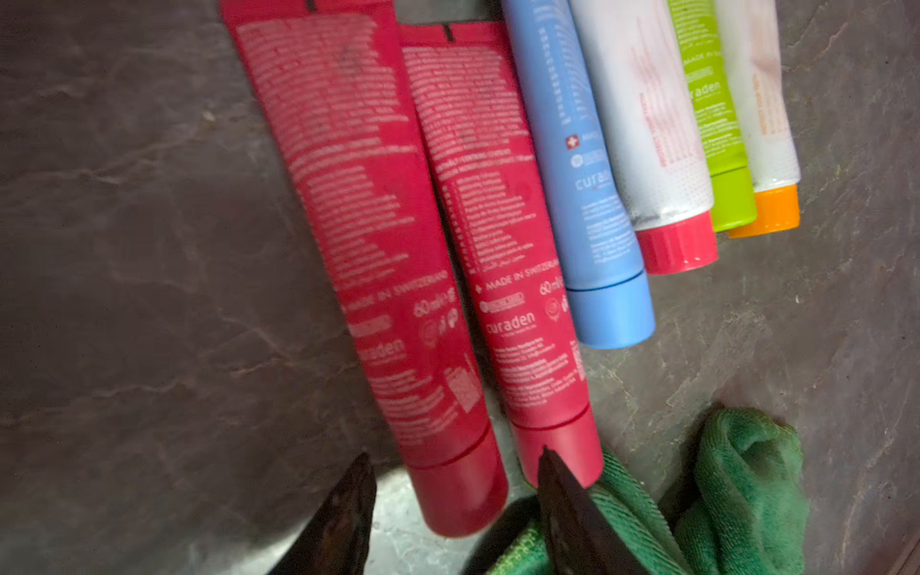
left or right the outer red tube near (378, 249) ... Left
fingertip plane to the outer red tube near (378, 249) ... 1.3 cm
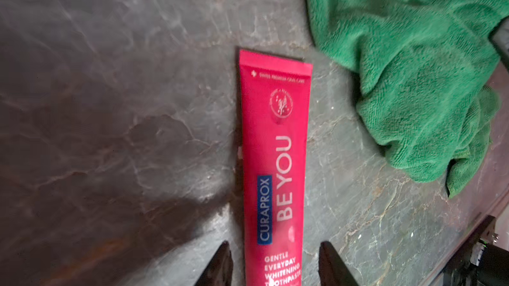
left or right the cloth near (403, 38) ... Right
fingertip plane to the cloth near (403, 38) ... 7.4 cm
